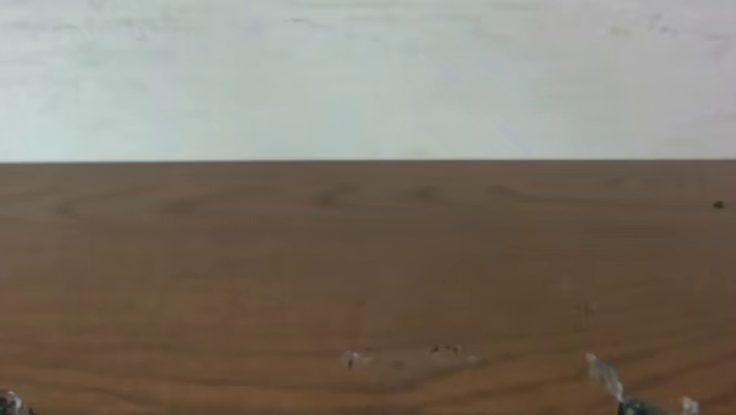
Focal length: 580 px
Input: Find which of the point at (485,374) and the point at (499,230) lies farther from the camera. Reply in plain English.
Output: I'd go with the point at (499,230).
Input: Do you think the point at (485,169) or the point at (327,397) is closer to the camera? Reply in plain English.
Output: The closer one is the point at (327,397).
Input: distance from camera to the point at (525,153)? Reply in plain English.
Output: That's 0.639 m.
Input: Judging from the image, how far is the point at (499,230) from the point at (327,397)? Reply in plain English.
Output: Roughly 0.242 m in a straight line.
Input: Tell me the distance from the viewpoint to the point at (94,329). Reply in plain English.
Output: 0.366 m, roughly.
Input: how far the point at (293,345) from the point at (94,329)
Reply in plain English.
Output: About 0.135 m.
